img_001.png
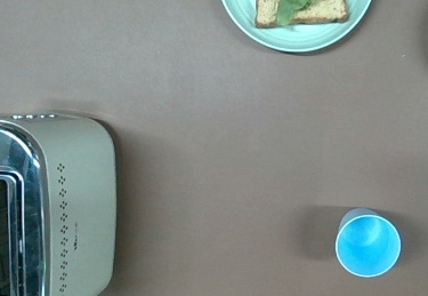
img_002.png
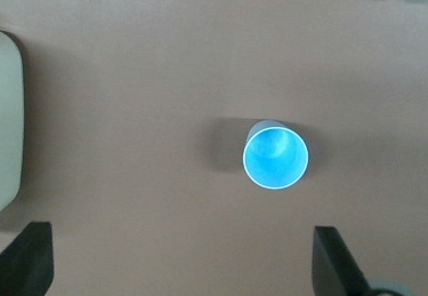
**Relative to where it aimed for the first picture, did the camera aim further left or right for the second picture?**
right

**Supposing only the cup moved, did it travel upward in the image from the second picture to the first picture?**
no

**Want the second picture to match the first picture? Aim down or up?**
up

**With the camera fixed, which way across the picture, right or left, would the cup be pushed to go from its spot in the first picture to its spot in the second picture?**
left

